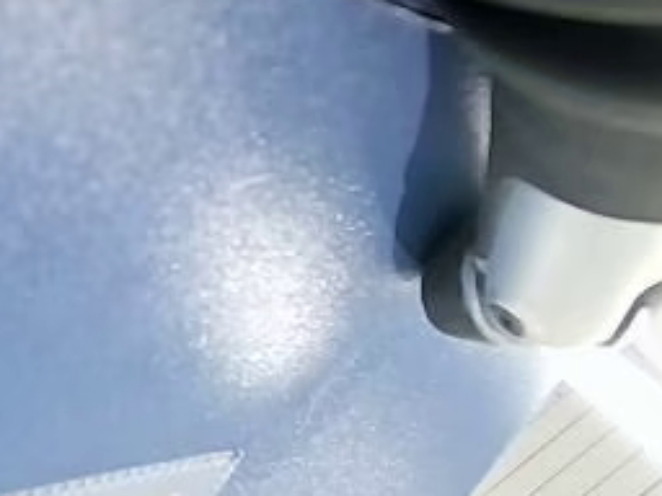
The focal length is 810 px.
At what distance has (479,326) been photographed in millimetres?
110

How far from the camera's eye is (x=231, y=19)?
0.066 metres

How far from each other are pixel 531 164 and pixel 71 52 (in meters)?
0.051

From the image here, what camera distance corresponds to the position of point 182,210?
0.262 feet

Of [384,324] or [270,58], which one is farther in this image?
[384,324]

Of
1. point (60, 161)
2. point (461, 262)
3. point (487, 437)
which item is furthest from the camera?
point (487, 437)

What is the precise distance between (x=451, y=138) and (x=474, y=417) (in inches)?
2.71

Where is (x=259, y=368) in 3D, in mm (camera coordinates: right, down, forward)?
(-9, 16, 108)

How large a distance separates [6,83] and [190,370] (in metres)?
0.051

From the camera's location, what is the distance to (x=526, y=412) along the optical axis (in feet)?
0.526

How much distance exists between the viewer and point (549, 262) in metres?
0.098

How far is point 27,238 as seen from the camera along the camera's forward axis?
71 mm

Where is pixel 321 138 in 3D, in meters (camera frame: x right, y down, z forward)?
(-0.001, -0.011, 0.084)

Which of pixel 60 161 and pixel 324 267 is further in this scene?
pixel 324 267

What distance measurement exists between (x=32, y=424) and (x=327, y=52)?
0.054 metres

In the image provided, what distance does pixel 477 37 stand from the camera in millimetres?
79

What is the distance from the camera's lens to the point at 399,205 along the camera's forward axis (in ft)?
0.329

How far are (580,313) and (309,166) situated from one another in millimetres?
39

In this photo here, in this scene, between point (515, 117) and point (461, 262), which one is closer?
point (515, 117)

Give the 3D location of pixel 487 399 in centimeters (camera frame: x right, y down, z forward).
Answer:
(2.6, 2.6, 14.9)

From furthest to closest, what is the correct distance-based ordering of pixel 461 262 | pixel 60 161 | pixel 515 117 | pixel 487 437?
pixel 487 437, pixel 461 262, pixel 515 117, pixel 60 161

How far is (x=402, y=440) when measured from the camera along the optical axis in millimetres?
144
